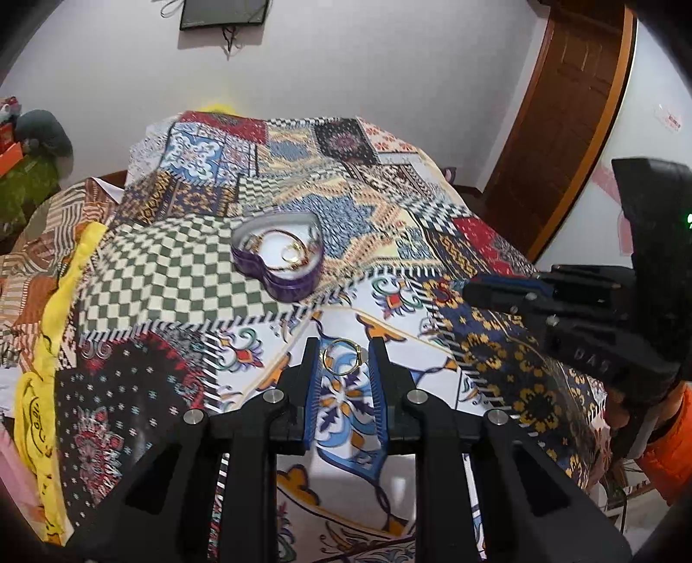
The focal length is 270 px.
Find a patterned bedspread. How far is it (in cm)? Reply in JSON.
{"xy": [169, 331], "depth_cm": 19.6}
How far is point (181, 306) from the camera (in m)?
0.221
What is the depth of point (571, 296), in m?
0.127
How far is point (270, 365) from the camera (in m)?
0.201
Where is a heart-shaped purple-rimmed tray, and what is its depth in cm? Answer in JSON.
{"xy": [286, 290], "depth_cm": 24.6}
